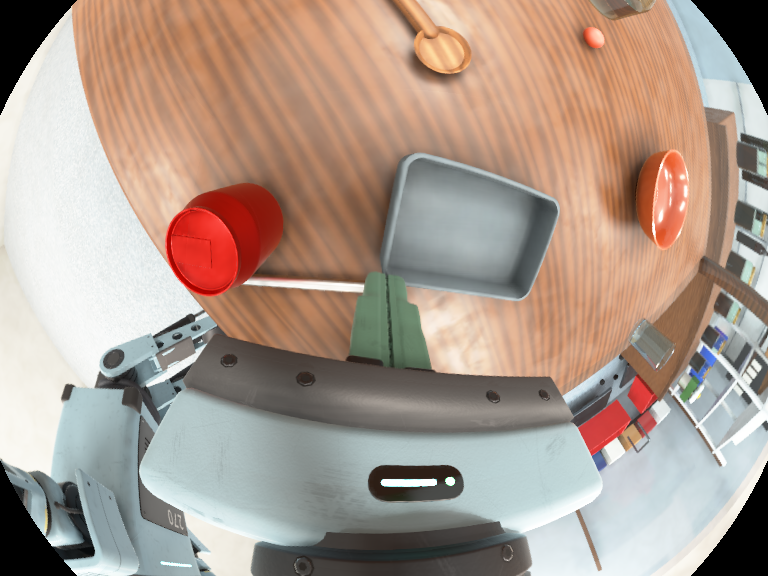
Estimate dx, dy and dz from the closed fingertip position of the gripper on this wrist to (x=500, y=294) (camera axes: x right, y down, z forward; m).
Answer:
(0.082, 0.004, 0.011)

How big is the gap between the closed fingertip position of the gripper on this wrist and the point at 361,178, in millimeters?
69

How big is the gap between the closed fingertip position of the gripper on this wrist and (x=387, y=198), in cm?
5.7

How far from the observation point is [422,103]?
12.6 cm

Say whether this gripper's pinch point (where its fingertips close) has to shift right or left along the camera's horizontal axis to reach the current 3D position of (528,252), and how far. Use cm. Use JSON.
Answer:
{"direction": "right", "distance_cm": 10.8}

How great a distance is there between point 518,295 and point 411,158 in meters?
0.12

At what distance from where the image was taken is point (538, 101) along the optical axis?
0.12 meters

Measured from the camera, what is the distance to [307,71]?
11.0 cm

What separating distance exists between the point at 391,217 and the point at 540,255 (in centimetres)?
10.7

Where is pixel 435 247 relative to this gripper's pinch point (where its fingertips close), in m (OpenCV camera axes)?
(0.036, -0.028, 0.017)

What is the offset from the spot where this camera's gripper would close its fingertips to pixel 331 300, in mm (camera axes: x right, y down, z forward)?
(-39, 9, 33)

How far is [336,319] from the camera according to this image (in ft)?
0.64

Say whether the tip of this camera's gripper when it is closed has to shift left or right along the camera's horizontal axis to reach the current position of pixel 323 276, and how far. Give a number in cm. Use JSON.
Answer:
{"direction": "left", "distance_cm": 4.2}

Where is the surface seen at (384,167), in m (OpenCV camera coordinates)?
(0.000, -0.074, 0.144)

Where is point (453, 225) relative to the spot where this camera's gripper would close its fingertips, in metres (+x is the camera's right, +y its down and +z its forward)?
(0.047, -0.042, 0.010)

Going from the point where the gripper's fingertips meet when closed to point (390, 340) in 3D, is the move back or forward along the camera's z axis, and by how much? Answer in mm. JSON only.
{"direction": "back", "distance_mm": 52}

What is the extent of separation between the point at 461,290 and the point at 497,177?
74 millimetres

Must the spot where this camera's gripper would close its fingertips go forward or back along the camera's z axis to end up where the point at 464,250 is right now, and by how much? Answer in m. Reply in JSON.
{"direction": "forward", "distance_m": 0.019}

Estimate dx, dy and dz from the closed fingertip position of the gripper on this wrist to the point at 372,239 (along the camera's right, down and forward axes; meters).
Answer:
(-0.007, -0.032, 0.014)

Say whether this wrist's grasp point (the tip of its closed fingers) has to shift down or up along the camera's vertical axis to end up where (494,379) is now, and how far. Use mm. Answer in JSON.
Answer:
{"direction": "down", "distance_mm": 28}
